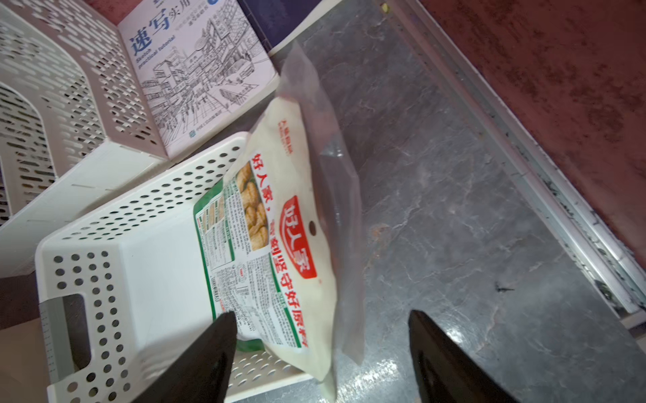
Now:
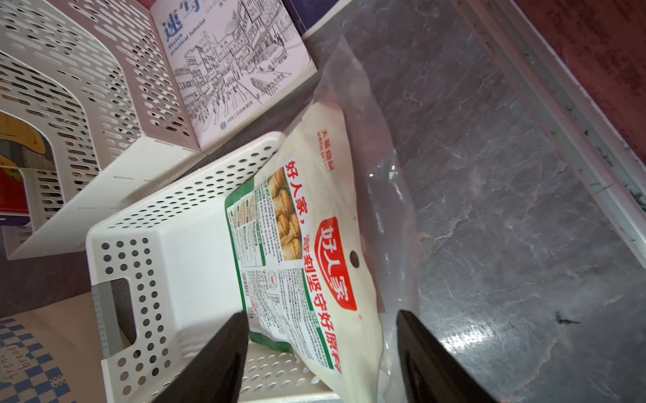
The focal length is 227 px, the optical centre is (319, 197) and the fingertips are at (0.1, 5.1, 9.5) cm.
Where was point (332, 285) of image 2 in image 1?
[296, 259]
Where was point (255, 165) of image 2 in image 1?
[224, 167]
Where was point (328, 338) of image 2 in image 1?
[295, 316]
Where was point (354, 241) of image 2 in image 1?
[311, 212]
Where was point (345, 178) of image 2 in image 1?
[302, 157]
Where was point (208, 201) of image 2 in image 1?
[176, 208]
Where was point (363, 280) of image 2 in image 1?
[320, 245]
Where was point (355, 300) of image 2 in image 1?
[314, 267]
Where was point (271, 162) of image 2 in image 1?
[238, 160]
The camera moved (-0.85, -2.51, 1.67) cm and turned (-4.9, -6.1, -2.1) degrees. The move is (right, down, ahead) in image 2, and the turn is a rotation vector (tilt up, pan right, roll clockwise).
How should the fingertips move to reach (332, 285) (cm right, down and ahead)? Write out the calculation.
In image 1: (296, 259)
Lens distortion: small
Without the rotation = (296, 259) rotated by (4.9, 6.1, 2.1) degrees = (319, 238)
Parallax in y = 238 - 285 = -47 px
Pixels from centre = 238 - 197 = 41 px
Depth = (focal length · move down - pixels from centre · move ahead) / parallax = (227 · (-2.51) - 41 · 1.67) / (-47) = (-569.77 - 68.47) / (-47) = -638.24 / (-47) = 13.6 cm
Right of the camera ≈ 0.8 cm
Down from the camera ≈ 4.9 cm
Offset = (right, down, depth) - fingertips = (0.8, 4.9, 13.6) - (0.1, 5.1, 9.5) = (0.7, -0.2, 4.1) cm
Between the fingers? no
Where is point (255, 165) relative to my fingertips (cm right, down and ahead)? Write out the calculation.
In image 1: (224, 167)
Lens distortion: small
Without the rotation = (224, 167) rotated by (4.9, 6.1, 2.1) degrees = (252, 146)
Parallax in y = 146 - 165 = -19 px
Pixels from centre = 146 - 197 = -51 px
Depth = (focal length · move down - pixels from centre · move ahead) / parallax = (227 · (-2.51) - (-51) · 1.67) / (-19) = (-569.77 - (-85.17)) / (-19) = -484.6 / (-19) = 25.5 cm
Right of the camera ≈ -7.2 cm
Down from the camera ≈ -3.3 cm
Offset = (right, down, depth) - fingertips = (-7.2, -3.3, 25.5) - (0.1, 5.1, 9.5) = (-7.3, -8.4, 16.0) cm
Between the fingers? no
